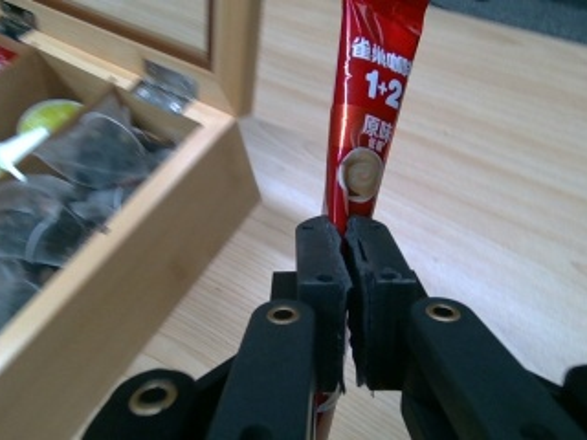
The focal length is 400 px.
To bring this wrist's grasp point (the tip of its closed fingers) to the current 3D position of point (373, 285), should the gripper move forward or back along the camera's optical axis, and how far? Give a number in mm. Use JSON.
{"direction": "back", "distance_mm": 36}

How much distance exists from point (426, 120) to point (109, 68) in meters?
0.206

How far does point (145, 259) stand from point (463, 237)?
17.5cm

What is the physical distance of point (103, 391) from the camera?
0.205 m

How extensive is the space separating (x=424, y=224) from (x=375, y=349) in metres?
0.176

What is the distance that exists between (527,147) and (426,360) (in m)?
0.249

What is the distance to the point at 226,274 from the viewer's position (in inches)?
9.33

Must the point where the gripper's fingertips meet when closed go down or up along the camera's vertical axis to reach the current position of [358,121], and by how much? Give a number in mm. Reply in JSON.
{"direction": "up", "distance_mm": 30}

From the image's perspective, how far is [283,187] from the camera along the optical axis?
26.4 centimetres

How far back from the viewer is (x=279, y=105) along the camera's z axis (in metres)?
0.303

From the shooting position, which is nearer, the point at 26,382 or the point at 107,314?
the point at 26,382

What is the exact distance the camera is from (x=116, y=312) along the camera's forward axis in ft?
0.615

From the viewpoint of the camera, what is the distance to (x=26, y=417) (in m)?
0.168

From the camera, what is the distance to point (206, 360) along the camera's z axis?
213 mm

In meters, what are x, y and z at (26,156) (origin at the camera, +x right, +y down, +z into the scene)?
(-0.130, -0.031, 0.196)

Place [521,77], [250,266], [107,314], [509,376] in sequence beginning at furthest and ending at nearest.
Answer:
1. [521,77]
2. [250,266]
3. [107,314]
4. [509,376]

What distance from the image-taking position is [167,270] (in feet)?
0.681

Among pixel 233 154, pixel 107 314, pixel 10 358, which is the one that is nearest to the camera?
pixel 10 358

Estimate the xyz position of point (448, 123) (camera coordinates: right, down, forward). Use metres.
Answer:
(0.109, -0.068, 0.277)

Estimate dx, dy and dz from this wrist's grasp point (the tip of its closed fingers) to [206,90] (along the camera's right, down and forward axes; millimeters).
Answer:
(-56, -72, 90)

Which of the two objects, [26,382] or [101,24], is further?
[101,24]

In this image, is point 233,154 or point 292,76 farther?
point 292,76

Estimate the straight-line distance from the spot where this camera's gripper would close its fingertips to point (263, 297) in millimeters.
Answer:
124

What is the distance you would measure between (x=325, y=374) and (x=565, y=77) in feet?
1.041

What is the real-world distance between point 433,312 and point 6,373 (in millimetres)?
158

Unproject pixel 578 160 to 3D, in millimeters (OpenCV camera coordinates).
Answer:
(184, -38, 250)

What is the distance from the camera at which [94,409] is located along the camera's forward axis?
0.675ft
